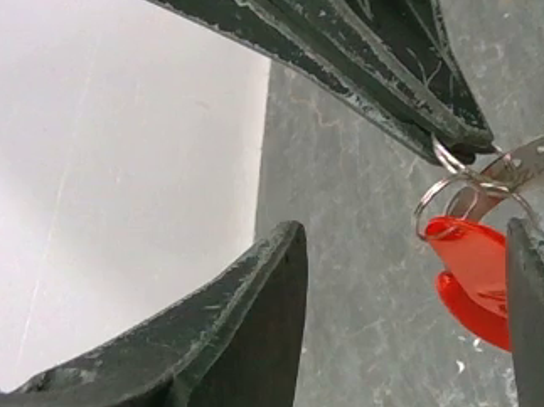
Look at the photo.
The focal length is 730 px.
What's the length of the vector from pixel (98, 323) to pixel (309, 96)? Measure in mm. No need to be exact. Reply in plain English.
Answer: The actual distance between pixel (98, 323) and pixel (309, 96) is close to 369 millimetres.
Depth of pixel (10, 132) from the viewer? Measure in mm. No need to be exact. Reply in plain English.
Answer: The distance between the camera and pixel (10, 132) comes out to 874 millimetres.
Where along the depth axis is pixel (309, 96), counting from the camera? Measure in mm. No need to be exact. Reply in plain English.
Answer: The estimated depth of pixel (309, 96) from the camera is 952 millimetres.
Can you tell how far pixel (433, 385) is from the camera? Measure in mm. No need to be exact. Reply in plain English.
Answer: Pixel (433, 385) appears at a camera distance of 614 millimetres.
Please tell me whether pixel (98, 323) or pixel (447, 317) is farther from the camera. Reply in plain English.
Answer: Out of pixel (98, 323) and pixel (447, 317), the one further from the camera is pixel (98, 323).
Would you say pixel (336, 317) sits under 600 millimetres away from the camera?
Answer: no
